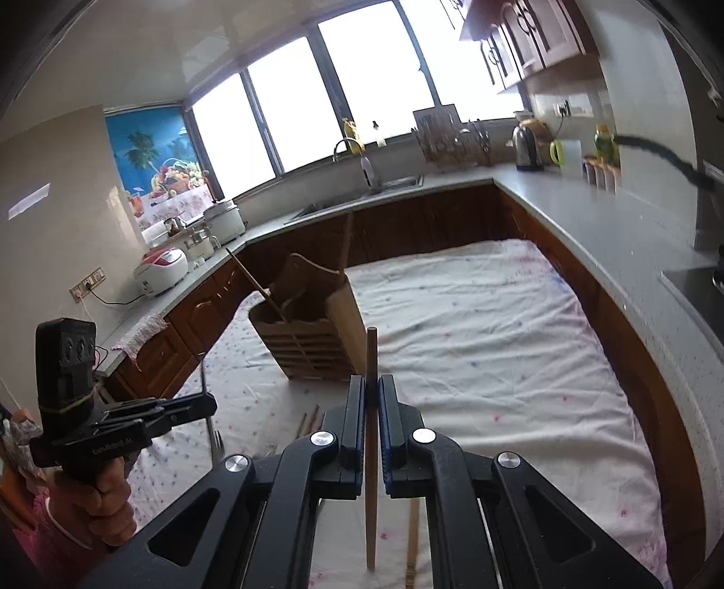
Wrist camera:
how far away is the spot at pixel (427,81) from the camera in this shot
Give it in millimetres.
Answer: 1284 millimetres.
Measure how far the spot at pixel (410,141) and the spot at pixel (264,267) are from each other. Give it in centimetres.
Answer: 118.0 centimetres or so.
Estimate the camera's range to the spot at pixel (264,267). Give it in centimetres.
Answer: Its depth is about 155.3 centimetres.
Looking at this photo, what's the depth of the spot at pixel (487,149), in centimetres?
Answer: It's 124.2 centimetres away.
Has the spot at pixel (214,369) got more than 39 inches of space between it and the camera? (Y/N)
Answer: N
